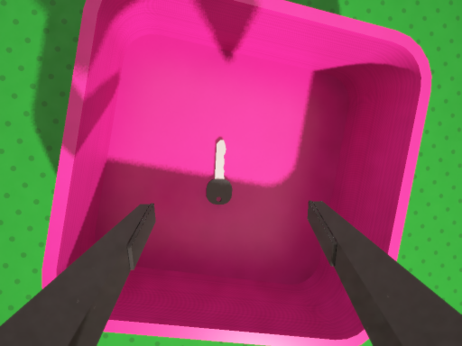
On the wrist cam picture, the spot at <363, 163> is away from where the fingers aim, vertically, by 4 mm up.
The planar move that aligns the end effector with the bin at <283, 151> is 41 mm right and 4 mm up.
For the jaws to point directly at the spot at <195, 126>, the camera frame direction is up.
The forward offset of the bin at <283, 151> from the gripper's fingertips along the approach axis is 99 mm.
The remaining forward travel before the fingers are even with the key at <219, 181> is 83 mm.
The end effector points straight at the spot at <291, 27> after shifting 34 mm right and 89 mm up.
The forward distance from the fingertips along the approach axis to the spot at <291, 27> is 51 mm.
